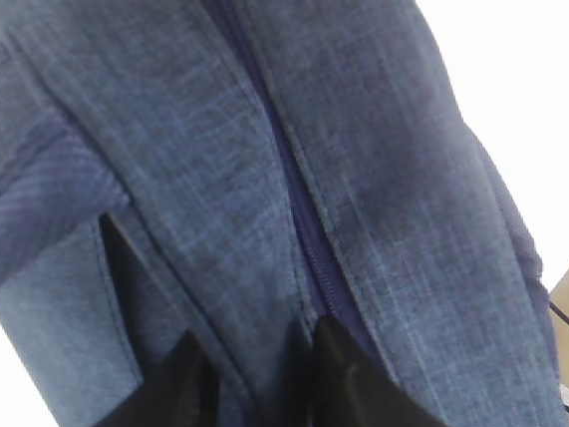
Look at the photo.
In the camera picture, the vertical way to aim at the zipper at (332,283) is up.
Aligning the TCP with the zipper at (332,283) requires a shift to the right.
